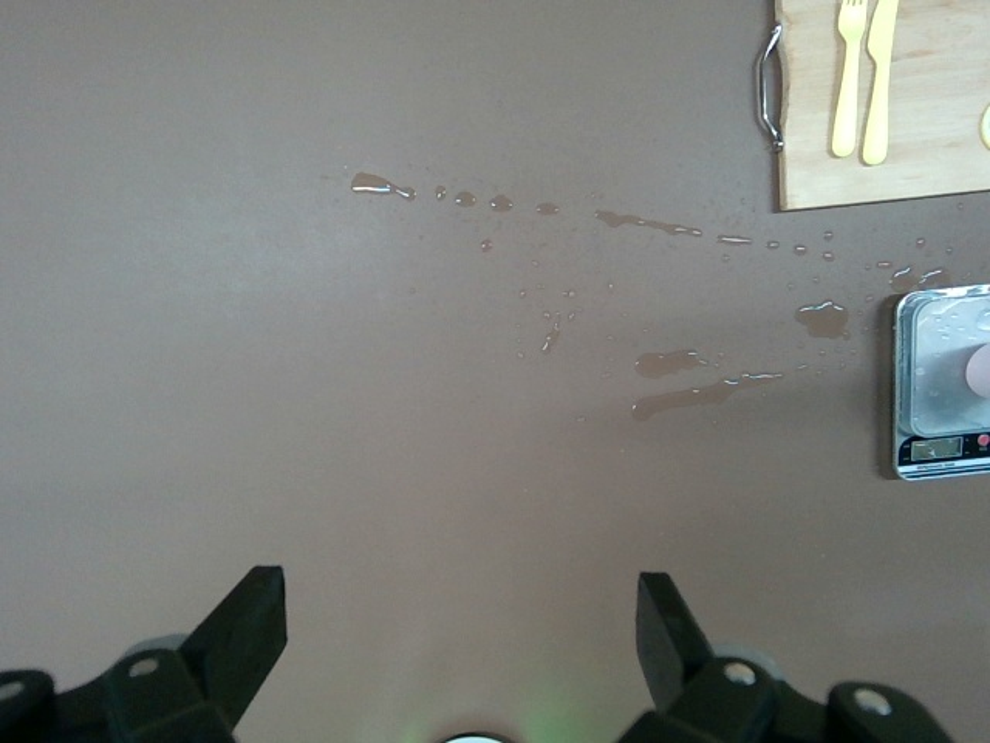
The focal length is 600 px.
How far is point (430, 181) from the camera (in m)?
0.600
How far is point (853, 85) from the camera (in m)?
0.573
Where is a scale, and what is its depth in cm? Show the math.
Position in the image: (939, 324)
Edge pixels: (941, 290), (941, 477)
Span in the image = 477 − 290 = 187 px
Physical span ≈ 20.3 cm
Depth = focal length × physical span / span in the image = 600 × 20.3 / 187 = 65.1 cm
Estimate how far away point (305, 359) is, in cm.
62.9
